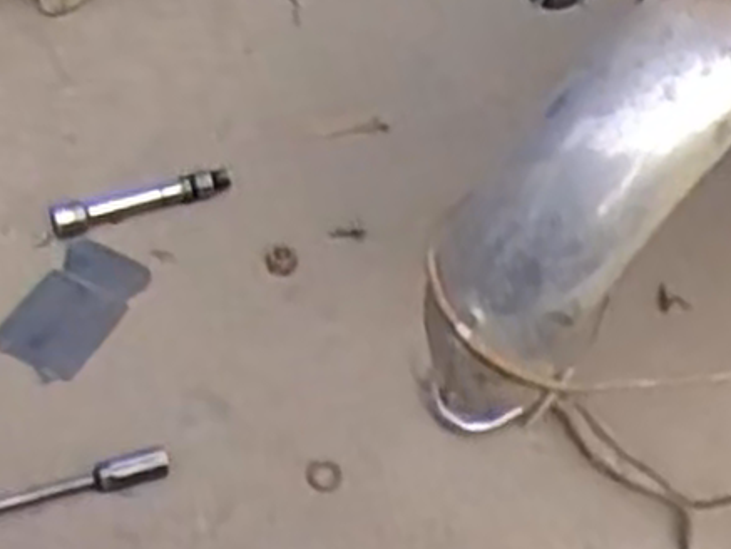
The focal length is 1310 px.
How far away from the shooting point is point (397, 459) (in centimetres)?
86.7

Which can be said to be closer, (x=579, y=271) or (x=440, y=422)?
(x=579, y=271)

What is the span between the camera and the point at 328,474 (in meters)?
0.852

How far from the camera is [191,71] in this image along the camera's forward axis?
109.3cm

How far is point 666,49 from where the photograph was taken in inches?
21.57

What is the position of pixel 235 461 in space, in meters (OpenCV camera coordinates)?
(-0.084, 0.120, 0.852)

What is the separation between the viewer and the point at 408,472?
862 millimetres

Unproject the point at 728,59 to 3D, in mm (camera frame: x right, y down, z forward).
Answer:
(152, -90, 547)

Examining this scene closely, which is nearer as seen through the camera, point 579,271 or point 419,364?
point 579,271

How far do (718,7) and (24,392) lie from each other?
1.741 ft

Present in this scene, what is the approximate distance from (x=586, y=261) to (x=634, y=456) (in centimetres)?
33.8

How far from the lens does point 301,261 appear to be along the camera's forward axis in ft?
3.171

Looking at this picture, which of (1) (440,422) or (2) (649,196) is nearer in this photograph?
(2) (649,196)

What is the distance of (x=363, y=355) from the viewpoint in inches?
35.78

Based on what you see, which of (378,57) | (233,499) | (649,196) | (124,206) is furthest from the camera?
(378,57)

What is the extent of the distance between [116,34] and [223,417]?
409 millimetres

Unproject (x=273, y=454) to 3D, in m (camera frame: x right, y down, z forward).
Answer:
(-0.060, 0.116, 0.855)

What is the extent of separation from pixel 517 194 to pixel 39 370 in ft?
1.428

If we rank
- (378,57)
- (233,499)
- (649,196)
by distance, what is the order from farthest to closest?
1. (378,57)
2. (233,499)
3. (649,196)

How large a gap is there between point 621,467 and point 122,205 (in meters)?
0.399

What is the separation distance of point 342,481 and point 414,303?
0.153 meters

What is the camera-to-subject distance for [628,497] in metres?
0.856

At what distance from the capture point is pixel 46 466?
83.0cm
